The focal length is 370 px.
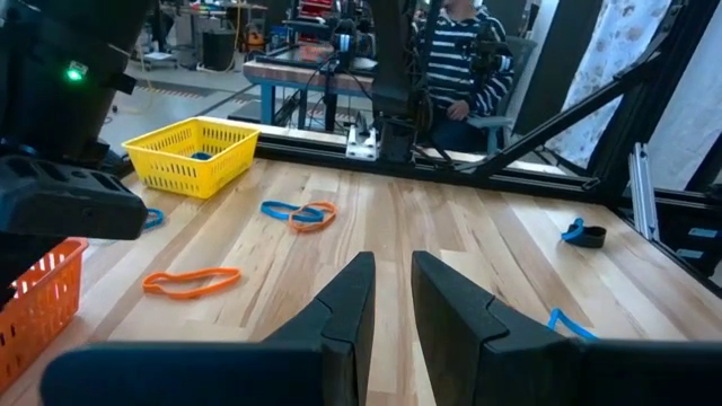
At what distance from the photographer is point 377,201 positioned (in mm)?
512

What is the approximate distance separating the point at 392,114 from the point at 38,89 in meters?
0.44

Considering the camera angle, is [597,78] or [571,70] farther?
[571,70]

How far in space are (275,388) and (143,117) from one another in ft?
12.95

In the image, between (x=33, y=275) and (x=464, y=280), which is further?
(x=33, y=275)

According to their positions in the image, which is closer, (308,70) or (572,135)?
(308,70)

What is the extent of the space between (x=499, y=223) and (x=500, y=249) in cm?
7.1

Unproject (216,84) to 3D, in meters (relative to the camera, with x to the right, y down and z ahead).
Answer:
(-1.992, -1.651, 4.920)

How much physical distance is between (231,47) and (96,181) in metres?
5.90

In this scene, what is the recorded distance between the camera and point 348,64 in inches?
62.53

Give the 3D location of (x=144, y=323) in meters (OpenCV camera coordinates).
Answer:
(-0.165, 0.088, 0.273)

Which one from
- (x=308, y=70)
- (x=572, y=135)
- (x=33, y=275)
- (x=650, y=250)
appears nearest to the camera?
(x=33, y=275)

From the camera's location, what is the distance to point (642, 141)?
1.852 feet

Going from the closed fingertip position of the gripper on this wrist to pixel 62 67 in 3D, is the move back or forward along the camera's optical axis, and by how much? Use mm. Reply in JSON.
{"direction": "forward", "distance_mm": 64}

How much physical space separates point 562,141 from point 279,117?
2889mm

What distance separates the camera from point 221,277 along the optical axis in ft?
1.08

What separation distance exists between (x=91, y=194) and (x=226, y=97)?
462.8 cm

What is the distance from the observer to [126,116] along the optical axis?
3317 mm

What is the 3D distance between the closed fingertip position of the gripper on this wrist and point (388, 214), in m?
0.37

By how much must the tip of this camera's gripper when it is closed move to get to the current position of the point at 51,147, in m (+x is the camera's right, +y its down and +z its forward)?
(-0.167, -0.049, 0.072)

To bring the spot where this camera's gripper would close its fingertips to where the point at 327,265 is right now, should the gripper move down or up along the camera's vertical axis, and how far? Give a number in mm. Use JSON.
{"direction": "down", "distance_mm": 41}

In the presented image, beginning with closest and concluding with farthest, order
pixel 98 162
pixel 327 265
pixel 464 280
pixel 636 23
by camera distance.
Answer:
pixel 464 280
pixel 98 162
pixel 327 265
pixel 636 23

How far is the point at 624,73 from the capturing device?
1.735 ft

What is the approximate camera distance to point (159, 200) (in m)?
0.43

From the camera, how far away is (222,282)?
31.9cm

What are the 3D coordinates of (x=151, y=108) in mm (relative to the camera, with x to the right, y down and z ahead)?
(-2096, -963, 3591)

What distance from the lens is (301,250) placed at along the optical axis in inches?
15.09
